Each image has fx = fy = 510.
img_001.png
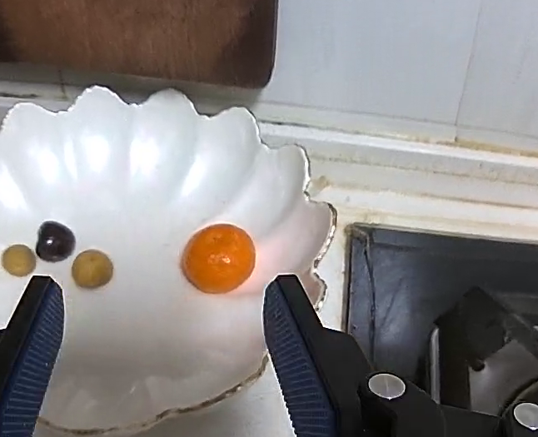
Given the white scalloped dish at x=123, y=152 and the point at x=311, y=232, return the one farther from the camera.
The white scalloped dish at x=123, y=152 is further away.
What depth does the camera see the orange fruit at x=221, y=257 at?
0.314 m.
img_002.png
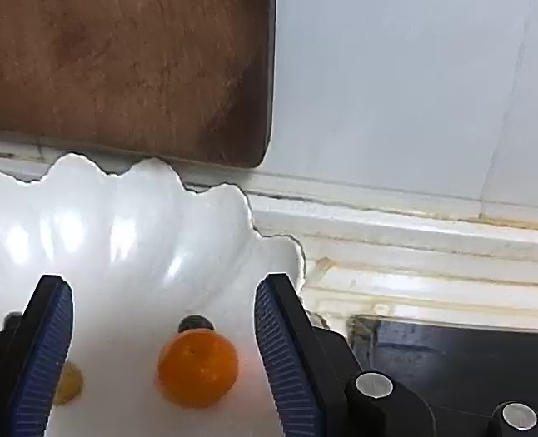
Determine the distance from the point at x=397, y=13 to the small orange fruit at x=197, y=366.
approx 0.221 m
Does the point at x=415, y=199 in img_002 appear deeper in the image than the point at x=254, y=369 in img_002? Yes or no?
Yes.
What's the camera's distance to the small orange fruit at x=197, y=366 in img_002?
0.270 m from the camera.
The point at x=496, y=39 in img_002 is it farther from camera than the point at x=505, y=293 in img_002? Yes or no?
No.
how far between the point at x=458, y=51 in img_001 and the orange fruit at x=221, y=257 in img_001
approx 0.229 m
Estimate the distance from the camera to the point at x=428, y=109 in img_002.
Estimated at 0.303 m.
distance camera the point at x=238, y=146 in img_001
Around 0.379 m.
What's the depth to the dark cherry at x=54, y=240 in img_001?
Roughly 0.325 m from the viewpoint.
